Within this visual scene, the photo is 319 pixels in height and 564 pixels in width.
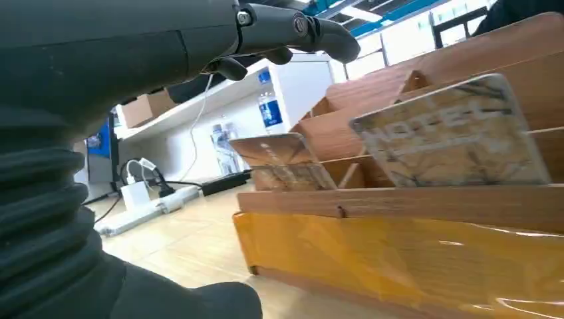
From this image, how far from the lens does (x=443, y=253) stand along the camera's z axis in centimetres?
12.9

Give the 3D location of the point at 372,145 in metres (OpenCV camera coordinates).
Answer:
(0.037, -0.009, 0.127)

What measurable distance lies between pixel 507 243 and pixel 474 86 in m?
0.07

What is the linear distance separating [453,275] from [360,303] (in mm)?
59

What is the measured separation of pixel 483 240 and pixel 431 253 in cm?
2.3

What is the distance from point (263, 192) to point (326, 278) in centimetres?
7.3

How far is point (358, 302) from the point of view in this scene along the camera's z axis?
167mm

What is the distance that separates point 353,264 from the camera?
0.541 ft

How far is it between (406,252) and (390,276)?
0.02 meters

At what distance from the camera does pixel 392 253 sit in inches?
5.77

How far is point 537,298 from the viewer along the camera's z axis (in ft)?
0.35

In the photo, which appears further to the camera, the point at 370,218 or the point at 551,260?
the point at 370,218

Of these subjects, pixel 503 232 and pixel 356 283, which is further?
pixel 356 283

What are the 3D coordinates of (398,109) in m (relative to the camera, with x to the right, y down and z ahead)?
(0.040, -0.020, 0.106)

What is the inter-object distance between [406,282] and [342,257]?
0.04 metres

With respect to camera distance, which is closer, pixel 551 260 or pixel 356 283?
pixel 551 260

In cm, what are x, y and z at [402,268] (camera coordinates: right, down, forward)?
(5.7, 5.2, 14.5)

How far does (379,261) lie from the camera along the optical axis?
0.502 ft

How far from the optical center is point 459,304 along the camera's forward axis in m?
0.13

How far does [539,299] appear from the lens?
107mm

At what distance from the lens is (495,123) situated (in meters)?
0.09
